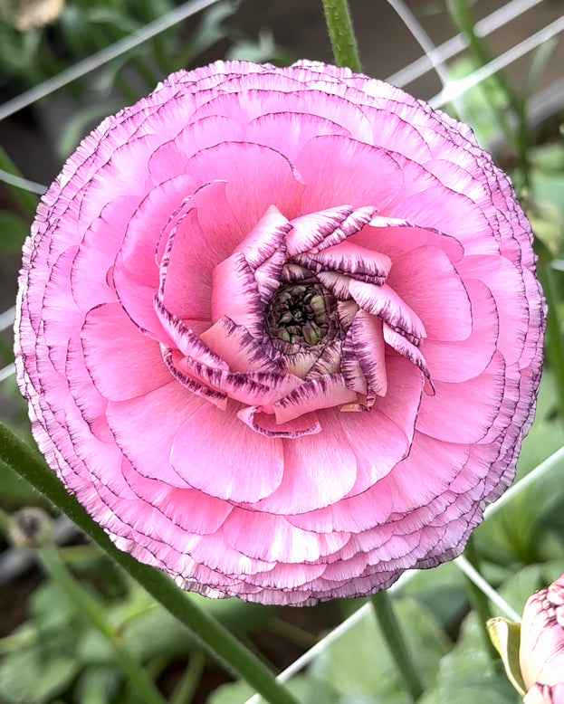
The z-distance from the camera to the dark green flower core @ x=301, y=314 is 22 cm.
